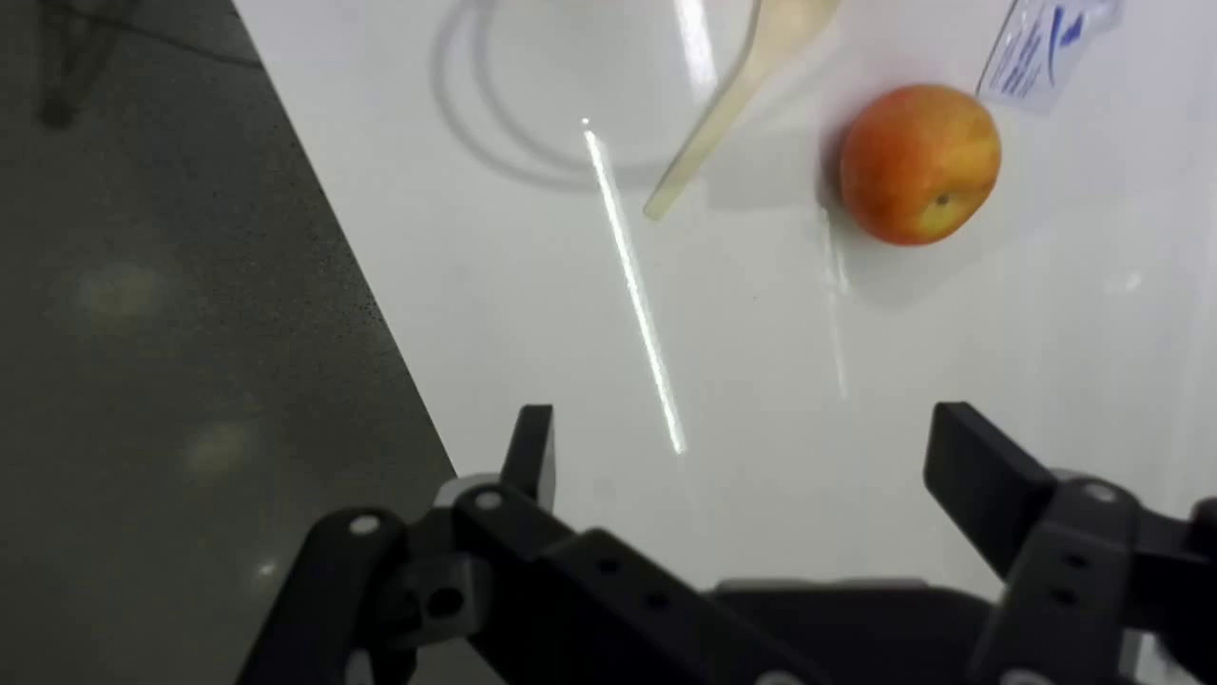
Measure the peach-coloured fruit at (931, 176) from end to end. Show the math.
True span ≈ 7.6 cm
Edges: (862, 107), (971, 216)
Span in pixels = sqrt((971 - 862)^2 + (216 - 107)^2) = 154 px
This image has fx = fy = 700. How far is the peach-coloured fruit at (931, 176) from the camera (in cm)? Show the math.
Depth = focal length * true span / span in pixels = 700 * 7.6 / 154 = 34.5 cm
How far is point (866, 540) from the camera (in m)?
0.521
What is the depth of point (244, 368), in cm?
134.8
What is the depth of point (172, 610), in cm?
156.2
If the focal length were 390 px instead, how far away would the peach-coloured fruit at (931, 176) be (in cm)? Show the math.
Depth = focal length * true span / span in pixels = 390 * 7.6 / 154 = 19.2 cm
